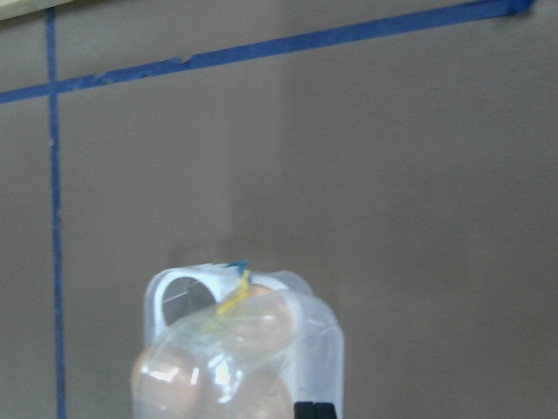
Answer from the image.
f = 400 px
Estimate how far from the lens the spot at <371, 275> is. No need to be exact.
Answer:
Roughly 24 cm from the viewpoint.
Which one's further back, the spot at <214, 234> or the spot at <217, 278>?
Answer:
The spot at <214, 234> is more distant.
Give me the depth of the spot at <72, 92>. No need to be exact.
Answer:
It's about 33 cm away.
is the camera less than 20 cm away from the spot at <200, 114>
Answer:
no
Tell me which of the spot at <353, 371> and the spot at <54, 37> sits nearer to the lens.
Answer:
The spot at <353, 371> is closer.
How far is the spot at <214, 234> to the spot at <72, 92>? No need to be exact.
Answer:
Looks like 17 cm.
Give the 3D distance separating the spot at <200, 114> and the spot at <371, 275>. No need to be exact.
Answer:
About 16 cm apart.
